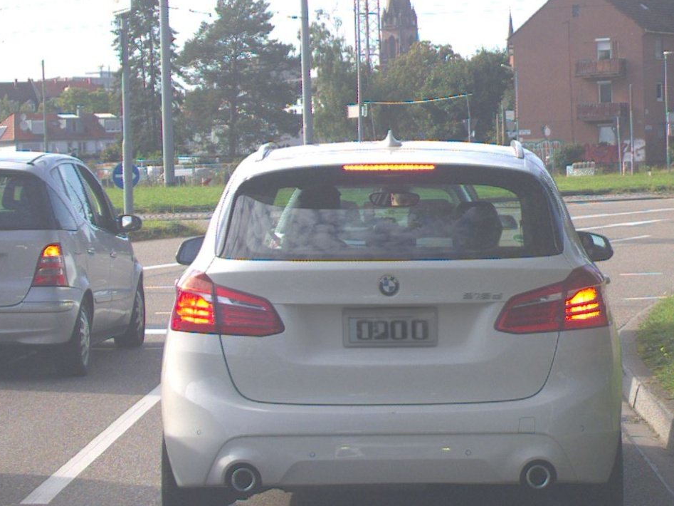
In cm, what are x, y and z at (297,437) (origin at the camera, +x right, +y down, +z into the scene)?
(-14, 66, 883)

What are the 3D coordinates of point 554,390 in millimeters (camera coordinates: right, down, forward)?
(793, 496, 8856)

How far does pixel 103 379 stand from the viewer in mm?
16768

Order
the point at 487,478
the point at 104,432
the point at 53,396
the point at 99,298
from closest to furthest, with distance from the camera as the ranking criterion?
the point at 487,478
the point at 104,432
the point at 53,396
the point at 99,298

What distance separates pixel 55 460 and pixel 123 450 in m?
0.43

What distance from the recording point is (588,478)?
8857 millimetres

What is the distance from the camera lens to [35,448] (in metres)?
12.9

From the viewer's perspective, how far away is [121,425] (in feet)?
45.9

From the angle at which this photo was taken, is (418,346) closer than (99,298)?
Yes

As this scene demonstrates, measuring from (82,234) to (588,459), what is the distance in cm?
824

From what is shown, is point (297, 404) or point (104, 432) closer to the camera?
point (297, 404)

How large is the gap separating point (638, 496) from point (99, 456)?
309 centimetres

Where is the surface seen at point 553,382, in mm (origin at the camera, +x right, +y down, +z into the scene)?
(787, 466, 8851)

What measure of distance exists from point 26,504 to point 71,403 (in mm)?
4375

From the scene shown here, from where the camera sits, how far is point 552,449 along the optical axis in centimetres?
880

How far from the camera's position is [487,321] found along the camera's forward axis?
8.90 m

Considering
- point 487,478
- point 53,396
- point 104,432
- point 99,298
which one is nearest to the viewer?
point 487,478

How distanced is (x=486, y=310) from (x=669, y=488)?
265 centimetres

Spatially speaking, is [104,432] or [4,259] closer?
[104,432]

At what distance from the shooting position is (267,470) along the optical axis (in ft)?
29.0

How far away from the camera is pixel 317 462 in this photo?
29.0 feet

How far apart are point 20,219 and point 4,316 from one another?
665 millimetres

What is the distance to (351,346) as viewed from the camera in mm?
8956
